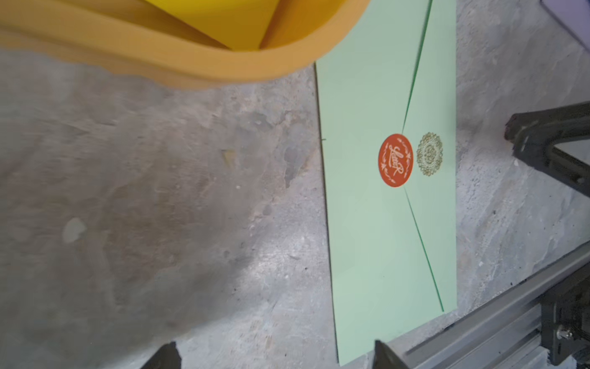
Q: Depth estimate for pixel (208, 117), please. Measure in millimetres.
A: 121 mm or so.
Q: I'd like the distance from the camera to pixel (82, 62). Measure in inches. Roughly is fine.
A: About 4 in.
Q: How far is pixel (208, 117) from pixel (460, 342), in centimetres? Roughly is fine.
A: Around 24 cm.
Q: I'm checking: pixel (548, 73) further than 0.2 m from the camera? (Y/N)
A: Y
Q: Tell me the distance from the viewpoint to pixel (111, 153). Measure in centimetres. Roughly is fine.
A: It's about 10 cm away.
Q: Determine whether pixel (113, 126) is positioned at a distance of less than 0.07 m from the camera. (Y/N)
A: N
